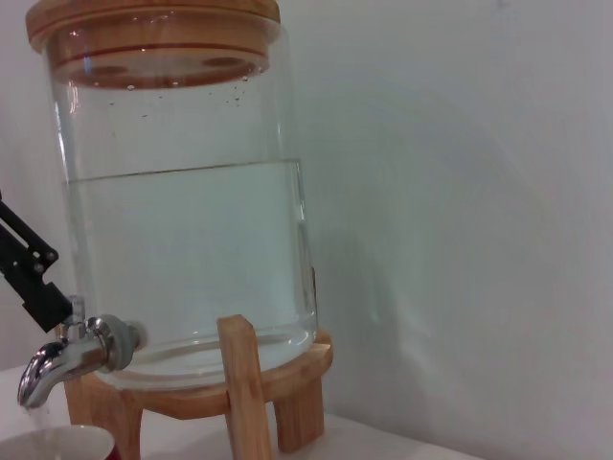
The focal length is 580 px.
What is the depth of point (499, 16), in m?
0.373
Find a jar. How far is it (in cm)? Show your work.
Location: (170, 90)
Opposite edges: (67, 199), (300, 173)
Apparent size = √((300 - 67)² + (199 - 173)²) = 234 px
Physical size ≈ 13.9 cm
Depth = focal length · physical size / apparent size = 580 · 13.9 / 234 = 34.5 cm
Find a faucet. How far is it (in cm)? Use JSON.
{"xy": [101, 344], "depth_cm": 32.5}
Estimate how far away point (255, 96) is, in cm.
34.9
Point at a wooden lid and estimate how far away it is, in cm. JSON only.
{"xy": [48, 16], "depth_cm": 31.2}
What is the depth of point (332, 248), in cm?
50.0
